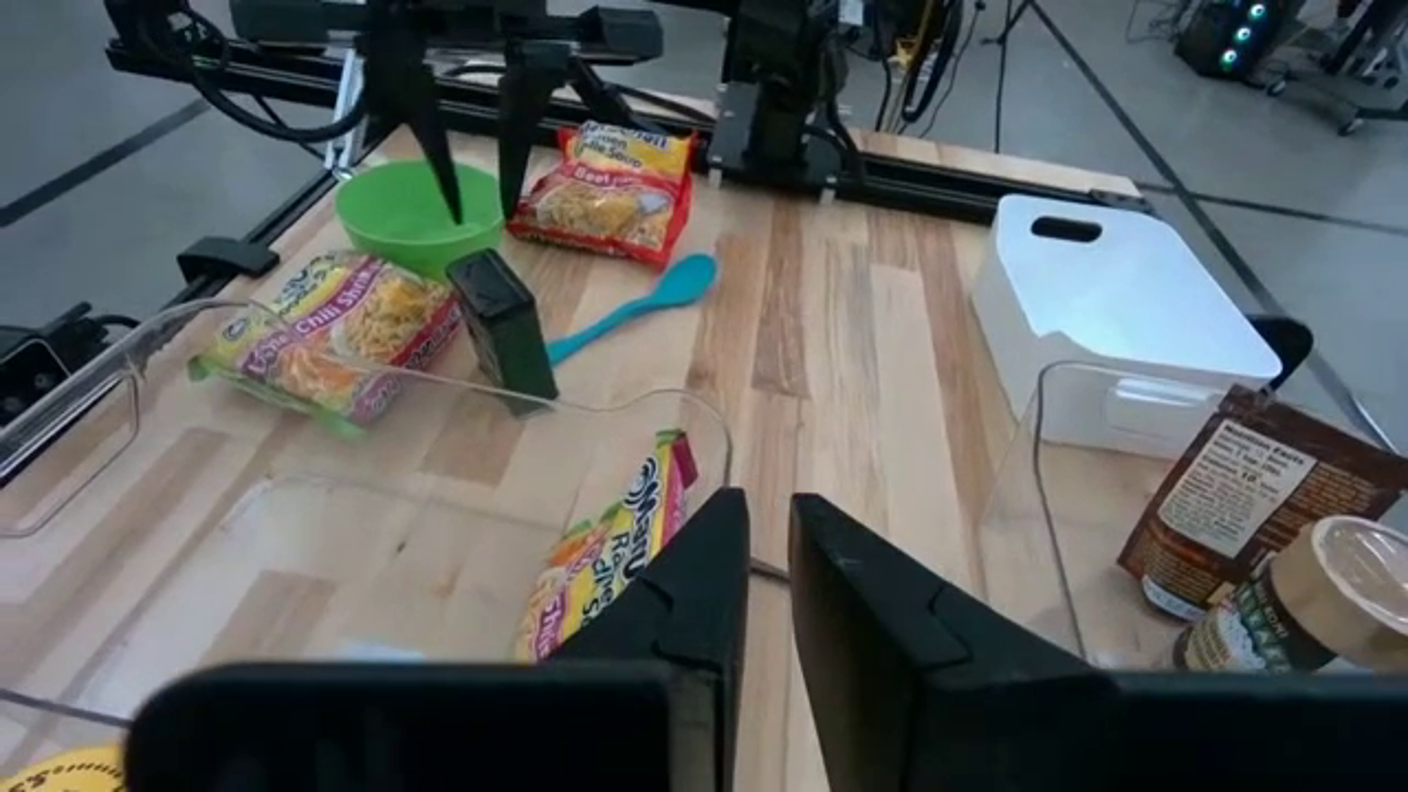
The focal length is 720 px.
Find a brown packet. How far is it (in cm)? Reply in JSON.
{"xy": [1272, 471], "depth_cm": 33.5}
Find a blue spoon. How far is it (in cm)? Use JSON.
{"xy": [687, 282], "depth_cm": 53.8}
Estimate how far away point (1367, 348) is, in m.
2.343
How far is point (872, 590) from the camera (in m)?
0.071
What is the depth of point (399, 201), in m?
0.540
